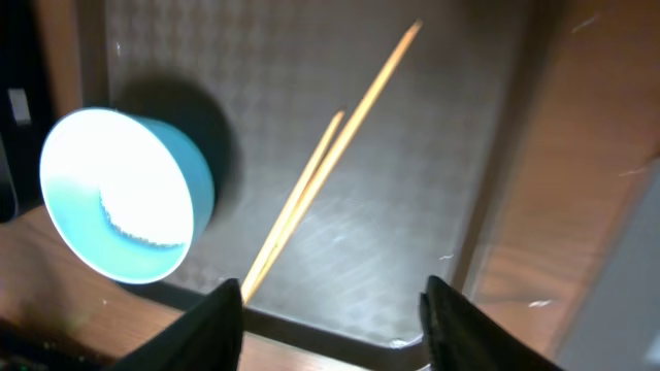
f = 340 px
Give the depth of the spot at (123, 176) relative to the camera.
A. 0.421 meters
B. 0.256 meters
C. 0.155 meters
B
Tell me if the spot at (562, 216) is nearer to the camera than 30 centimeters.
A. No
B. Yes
B
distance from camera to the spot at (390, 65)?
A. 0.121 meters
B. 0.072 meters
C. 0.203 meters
C
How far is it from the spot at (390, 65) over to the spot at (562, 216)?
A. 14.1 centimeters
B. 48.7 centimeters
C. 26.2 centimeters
A
